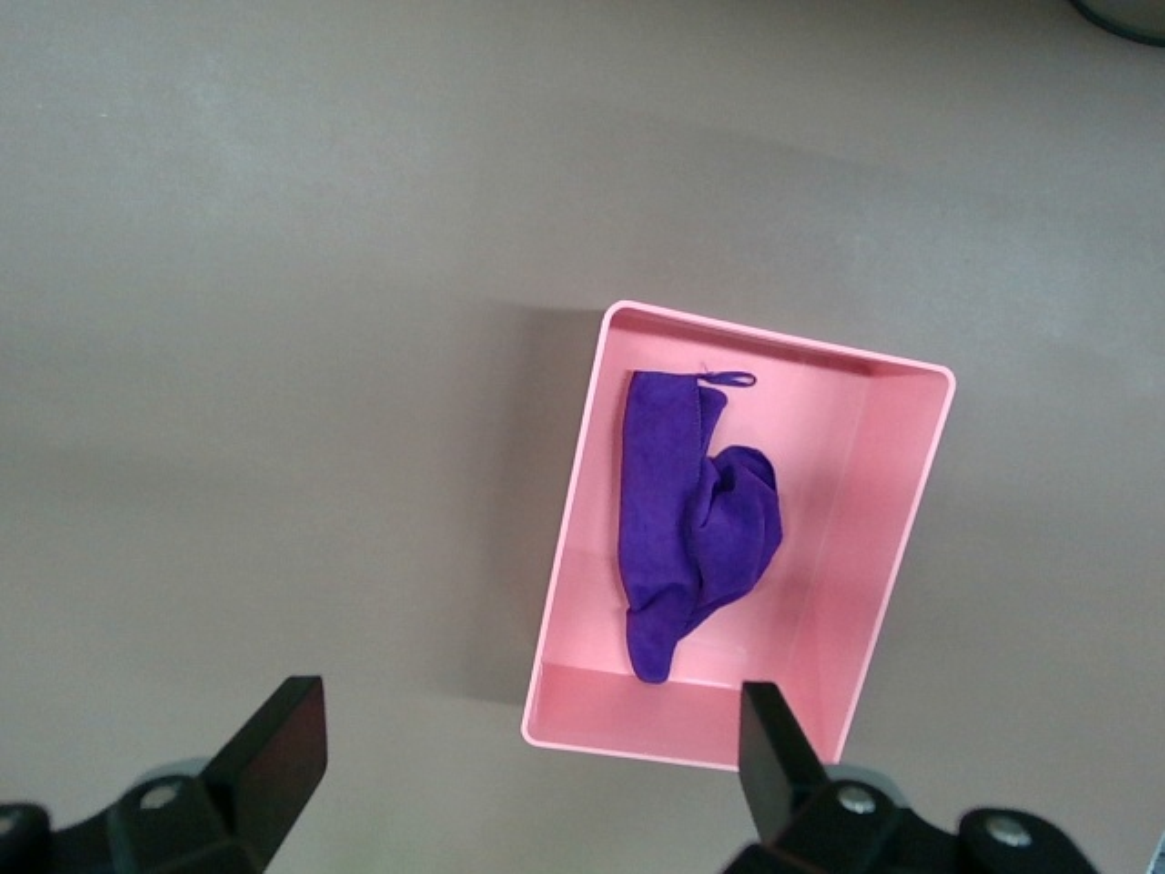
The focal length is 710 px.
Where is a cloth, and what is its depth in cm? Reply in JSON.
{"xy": [698, 514], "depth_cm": 53.7}
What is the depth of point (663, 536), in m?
0.545
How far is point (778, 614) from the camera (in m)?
0.603
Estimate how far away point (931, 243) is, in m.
0.543
